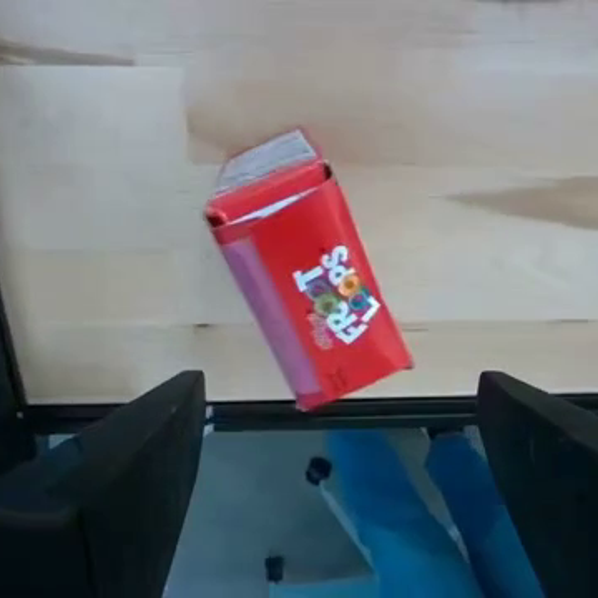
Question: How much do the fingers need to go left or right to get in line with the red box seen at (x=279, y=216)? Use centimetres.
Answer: Just about 1.6 centimetres to the left.

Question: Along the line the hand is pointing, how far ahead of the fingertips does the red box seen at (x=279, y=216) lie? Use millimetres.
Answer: About 53 millimetres, forward only.

